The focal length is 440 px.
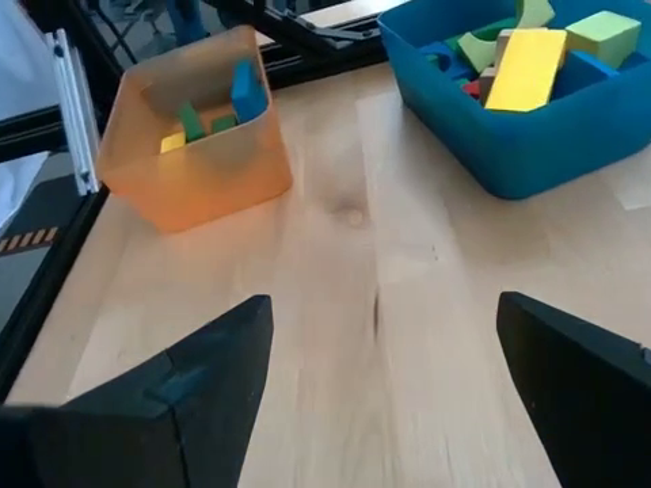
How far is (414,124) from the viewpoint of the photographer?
0.339 metres

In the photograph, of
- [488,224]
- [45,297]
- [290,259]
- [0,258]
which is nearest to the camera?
[488,224]

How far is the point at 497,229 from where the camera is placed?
24.9cm

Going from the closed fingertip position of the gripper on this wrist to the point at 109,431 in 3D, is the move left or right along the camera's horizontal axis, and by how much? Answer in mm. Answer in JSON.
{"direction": "left", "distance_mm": 36}

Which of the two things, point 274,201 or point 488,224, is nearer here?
point 488,224

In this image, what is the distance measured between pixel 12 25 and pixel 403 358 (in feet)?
10.552

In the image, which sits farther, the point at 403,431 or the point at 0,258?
the point at 0,258

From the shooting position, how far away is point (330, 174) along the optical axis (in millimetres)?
328

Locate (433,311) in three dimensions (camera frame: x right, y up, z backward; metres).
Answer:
(0.057, -0.036, -0.231)

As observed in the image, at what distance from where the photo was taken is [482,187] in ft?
0.900

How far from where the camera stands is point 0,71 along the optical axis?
2358 mm

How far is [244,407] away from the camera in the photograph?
0.281ft

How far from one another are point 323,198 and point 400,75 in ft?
0.380

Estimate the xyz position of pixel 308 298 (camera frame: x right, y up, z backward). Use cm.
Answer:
(-1.0, -3.2, -26.1)

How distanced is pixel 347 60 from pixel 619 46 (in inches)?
9.39

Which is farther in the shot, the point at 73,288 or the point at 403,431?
the point at 73,288

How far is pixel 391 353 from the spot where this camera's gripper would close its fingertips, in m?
0.124

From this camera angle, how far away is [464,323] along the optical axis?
0.221m

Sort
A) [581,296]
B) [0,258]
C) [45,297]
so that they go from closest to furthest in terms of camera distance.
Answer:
[581,296] → [45,297] → [0,258]

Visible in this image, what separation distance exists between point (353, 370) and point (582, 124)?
17.3 cm

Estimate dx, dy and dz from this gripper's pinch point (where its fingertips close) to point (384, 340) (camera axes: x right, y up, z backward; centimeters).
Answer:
(1.7, -3.3, -12.1)

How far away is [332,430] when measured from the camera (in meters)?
0.210

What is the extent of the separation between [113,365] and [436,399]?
19.3cm

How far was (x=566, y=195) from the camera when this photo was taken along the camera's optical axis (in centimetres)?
25.0

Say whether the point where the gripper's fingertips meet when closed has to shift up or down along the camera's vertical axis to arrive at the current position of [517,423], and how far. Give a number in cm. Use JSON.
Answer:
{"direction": "down", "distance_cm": 5.9}

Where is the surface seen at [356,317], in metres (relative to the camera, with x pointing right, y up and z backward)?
(0.017, -0.041, -0.244)

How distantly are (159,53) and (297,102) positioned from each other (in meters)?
0.140
